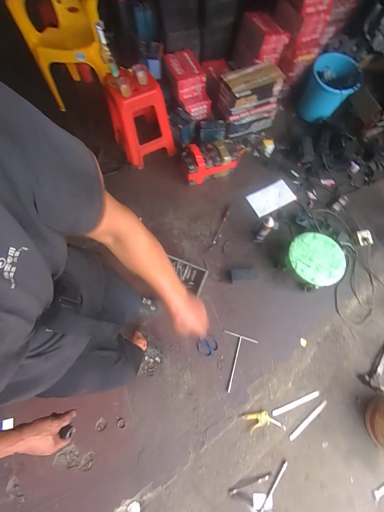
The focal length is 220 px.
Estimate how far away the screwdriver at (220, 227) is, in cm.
147.8
